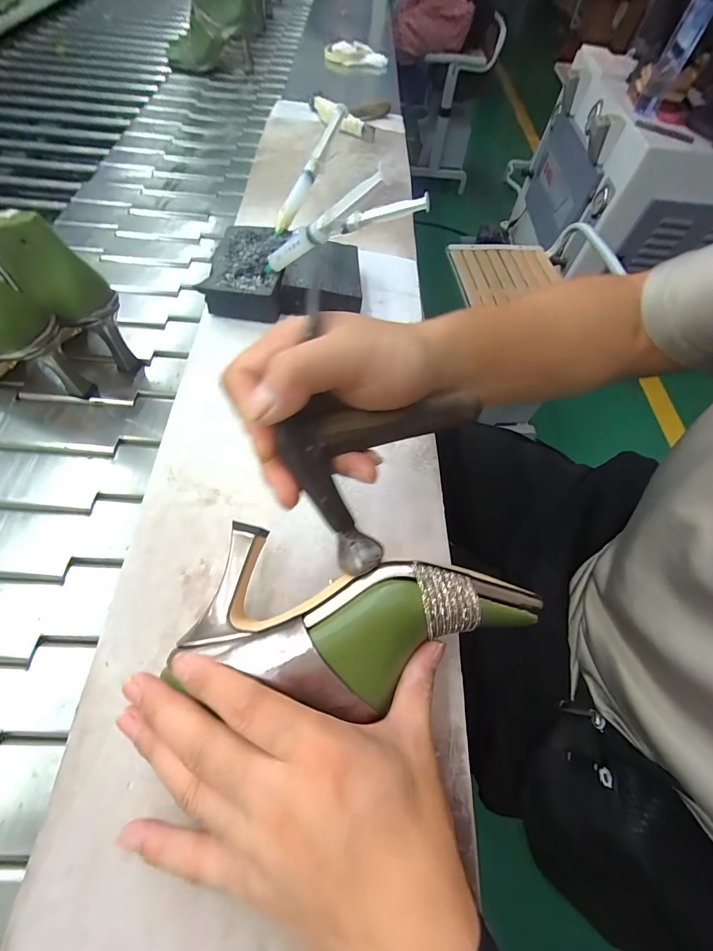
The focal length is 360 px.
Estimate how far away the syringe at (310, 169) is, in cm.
42.6
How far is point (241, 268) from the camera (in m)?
0.393
